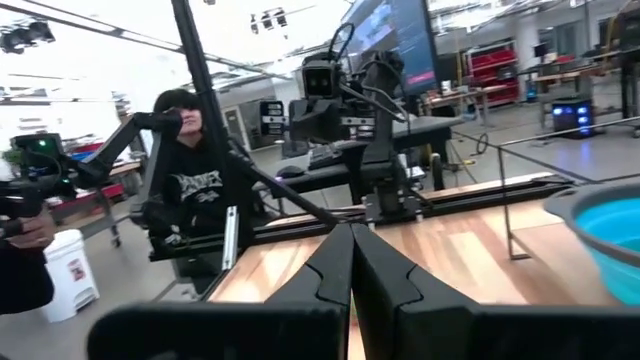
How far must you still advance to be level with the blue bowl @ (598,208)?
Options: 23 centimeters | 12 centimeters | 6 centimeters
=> 23 centimeters
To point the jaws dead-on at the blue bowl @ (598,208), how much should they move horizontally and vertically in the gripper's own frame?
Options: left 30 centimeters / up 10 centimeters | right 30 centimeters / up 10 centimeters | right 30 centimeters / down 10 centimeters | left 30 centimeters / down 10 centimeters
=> right 30 centimeters / down 10 centimeters
